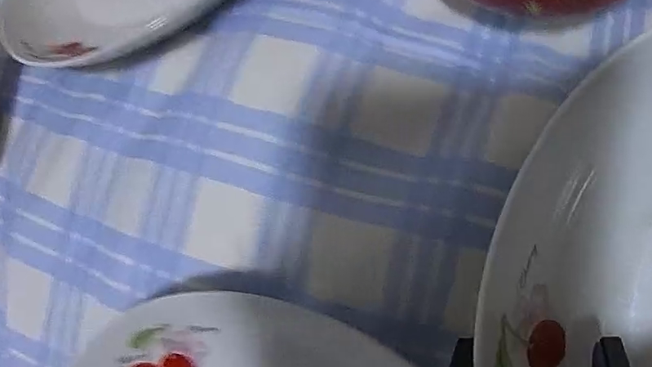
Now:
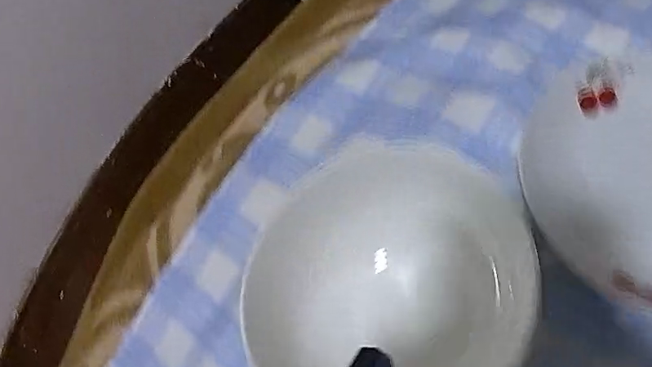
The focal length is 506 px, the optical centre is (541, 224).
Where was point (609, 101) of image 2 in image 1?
out of view
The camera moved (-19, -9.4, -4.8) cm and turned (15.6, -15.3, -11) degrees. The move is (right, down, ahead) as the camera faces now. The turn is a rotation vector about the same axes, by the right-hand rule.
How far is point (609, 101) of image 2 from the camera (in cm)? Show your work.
Match in image 1: out of view, so can't triangulate
Depth ≈ 31.8 cm
